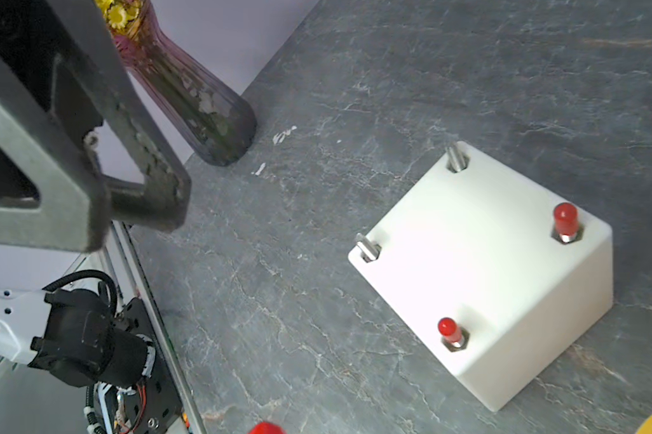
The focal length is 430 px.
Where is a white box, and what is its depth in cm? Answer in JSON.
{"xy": [485, 276], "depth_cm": 24.5}
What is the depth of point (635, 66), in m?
0.352
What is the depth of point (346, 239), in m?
0.451
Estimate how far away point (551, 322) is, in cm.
25.4
